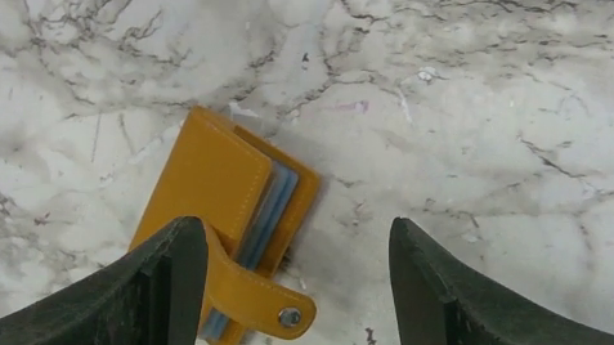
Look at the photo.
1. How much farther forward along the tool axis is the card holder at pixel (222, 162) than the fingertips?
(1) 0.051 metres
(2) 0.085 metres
2
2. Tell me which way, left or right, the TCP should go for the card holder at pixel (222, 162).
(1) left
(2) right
1
